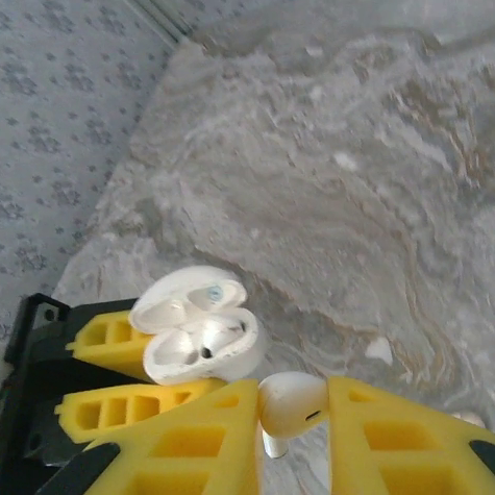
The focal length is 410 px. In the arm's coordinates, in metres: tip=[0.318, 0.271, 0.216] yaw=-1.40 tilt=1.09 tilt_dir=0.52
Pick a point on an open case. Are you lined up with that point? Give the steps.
Open case: pixel (203, 341)
Going straight down, the gripper lands at: (294, 399)
Offset right in the image ≈ -0.059 m
Offset up in the image ≈ 0.033 m
Image right, in the arm's axes = (cos(yaw), sin(yaw)) = (cos(-1.40), sin(-1.40)) = (0.170, -0.985)
Image up, in the arm's axes = (-sin(yaw), cos(yaw)) = (0.985, 0.170)
Move = offset right × image right + offset up × image up = -0.059 × (0.170, -0.985) + 0.033 × (0.985, 0.170) = (0.022, 0.064) m
Goal = tip + move = (0.318, 0.271) + (0.022, 0.064) = (0.340, 0.335) m
Length of the move = √(0.022² + 0.064²) = 0.068 m
Lined up (within 0.02 m)? 0.068 ≥ 0.02, so no
